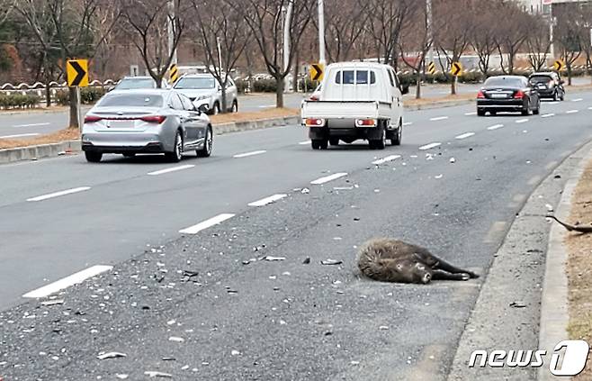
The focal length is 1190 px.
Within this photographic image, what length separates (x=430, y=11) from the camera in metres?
58.4

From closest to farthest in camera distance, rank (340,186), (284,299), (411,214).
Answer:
1. (284,299)
2. (411,214)
3. (340,186)

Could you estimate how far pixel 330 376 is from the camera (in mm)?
6770

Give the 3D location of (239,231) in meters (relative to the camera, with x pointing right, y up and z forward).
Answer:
(-0.59, -0.43, 12.48)

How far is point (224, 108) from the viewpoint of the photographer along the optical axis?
43.0m

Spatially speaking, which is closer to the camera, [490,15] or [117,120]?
[117,120]

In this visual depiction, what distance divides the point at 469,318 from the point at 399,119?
19758mm

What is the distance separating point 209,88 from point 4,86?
2475 centimetres

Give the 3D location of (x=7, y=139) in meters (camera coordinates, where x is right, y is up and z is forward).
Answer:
(-6.68, 1.19, 27.56)

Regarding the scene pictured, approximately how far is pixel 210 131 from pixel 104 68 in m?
49.6

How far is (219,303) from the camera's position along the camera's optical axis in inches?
347

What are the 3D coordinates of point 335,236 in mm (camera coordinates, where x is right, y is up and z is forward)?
(403, -473, 12250)

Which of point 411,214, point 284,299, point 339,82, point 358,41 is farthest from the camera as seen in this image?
point 358,41

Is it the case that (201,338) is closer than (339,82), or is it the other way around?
(201,338)

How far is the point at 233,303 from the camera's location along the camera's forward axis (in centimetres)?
879

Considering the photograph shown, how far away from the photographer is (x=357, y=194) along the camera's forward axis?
16281mm

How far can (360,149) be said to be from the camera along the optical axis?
26609mm

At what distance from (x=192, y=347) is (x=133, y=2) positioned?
32.6 meters

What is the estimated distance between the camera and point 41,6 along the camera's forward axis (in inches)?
2207

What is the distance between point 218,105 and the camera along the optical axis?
4359cm

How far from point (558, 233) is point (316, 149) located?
49.2 ft

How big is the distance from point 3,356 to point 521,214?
812 cm
